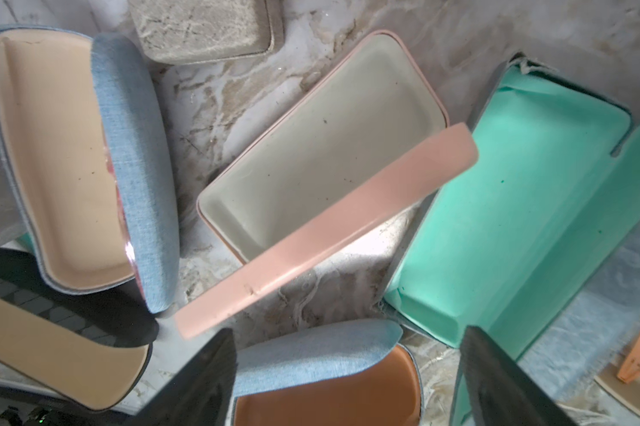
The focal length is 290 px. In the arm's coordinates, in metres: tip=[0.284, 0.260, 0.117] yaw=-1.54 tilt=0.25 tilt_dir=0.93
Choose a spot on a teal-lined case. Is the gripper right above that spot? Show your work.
Teal-lined case: pixel (524, 207)
Where the gripper would land: (383, 213)
Gap right in the image ≈ 0.082 m
Gap up in the image ≈ 0.010 m
Image right, in the arm's axes = (cos(yaw), sin(yaw)) = (cos(-1.54), sin(-1.54)) = (0.031, -1.000)
Image up, in the arm's axes = (-sin(yaw), cos(yaw)) = (1.000, 0.031)
Move = gap right × image right + gap up × image up = 0.082 × (0.031, -1.000) + 0.010 × (1.000, 0.031) = (0.013, -0.082) m
Goal = tip + move = (0.284, 0.260) + (0.013, -0.082) = (0.297, 0.178) m
Distance to move = √(0.013² + (-0.082)²) = 0.083 m
Lined up (within 0.02 m)? 0.083 ≥ 0.02, so no
